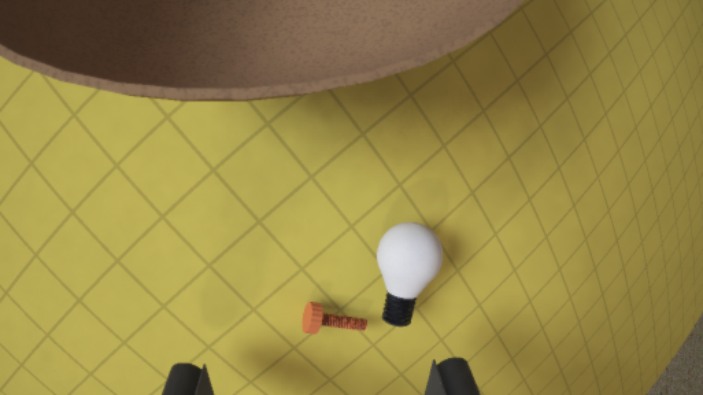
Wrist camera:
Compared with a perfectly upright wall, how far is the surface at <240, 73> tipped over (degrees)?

28°

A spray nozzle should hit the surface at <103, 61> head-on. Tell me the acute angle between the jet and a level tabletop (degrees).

23°

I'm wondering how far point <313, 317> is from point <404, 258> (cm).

3.9 cm

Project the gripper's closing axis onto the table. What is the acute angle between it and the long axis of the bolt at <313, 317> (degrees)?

16°

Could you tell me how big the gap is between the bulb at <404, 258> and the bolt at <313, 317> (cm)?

0.6 cm

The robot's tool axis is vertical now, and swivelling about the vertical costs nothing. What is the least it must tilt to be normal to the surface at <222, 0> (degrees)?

33°

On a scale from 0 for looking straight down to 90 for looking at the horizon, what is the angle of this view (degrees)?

21°

